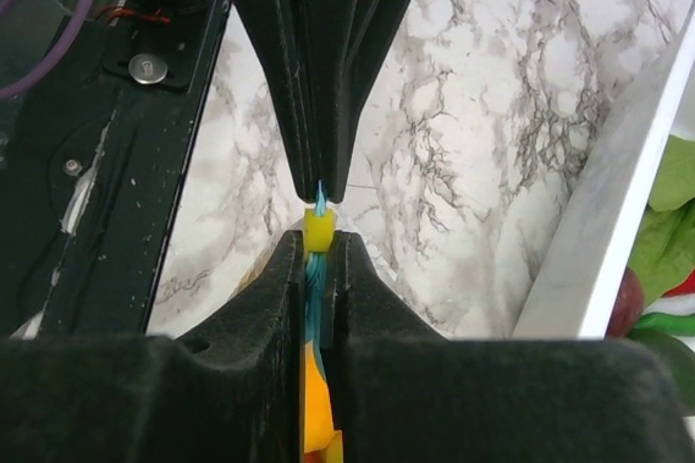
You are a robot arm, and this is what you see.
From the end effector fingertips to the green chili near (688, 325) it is 42.5 cm.
